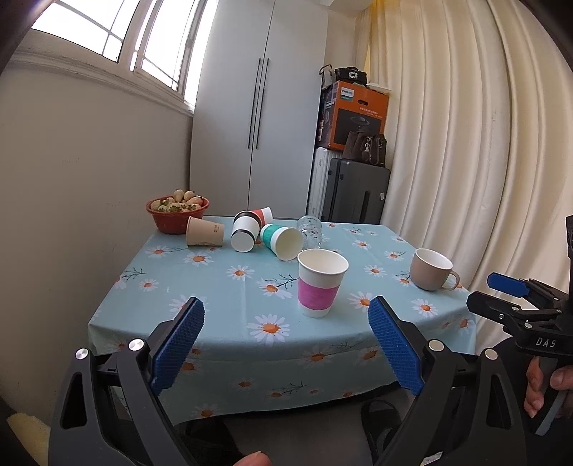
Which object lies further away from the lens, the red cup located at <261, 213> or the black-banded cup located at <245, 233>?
The red cup.

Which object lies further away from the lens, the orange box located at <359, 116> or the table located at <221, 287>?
The orange box.

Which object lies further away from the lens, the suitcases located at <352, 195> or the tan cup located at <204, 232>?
The suitcases.

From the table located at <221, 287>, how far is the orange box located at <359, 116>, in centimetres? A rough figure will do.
155 cm.

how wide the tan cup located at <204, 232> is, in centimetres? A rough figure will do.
6 cm.

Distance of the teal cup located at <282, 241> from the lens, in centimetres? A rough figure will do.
47 cm.

